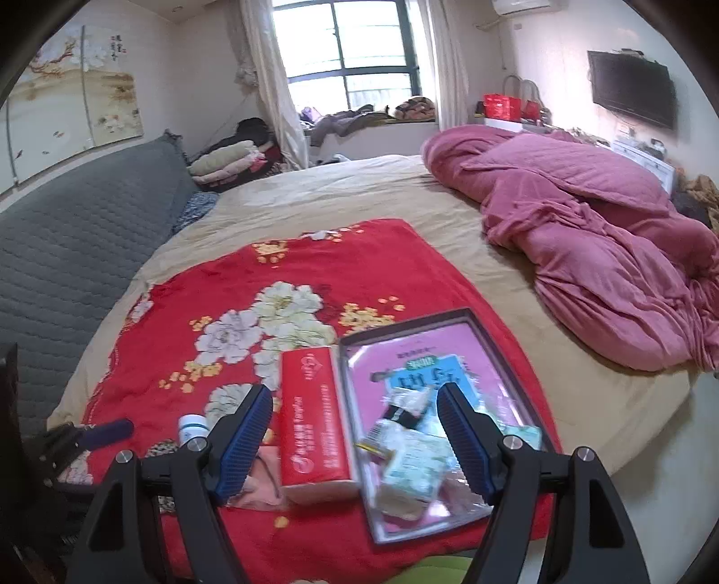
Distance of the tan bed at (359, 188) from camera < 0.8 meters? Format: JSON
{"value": false}
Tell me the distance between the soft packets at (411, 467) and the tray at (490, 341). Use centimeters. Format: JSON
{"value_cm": 23.4}
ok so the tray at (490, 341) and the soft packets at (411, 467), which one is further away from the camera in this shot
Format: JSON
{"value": "tray"}
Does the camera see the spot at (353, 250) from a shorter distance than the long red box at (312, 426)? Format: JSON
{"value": false}
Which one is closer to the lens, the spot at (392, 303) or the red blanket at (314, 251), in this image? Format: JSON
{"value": "spot at (392, 303)"}
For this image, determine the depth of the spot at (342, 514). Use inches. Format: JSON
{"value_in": 9.9}
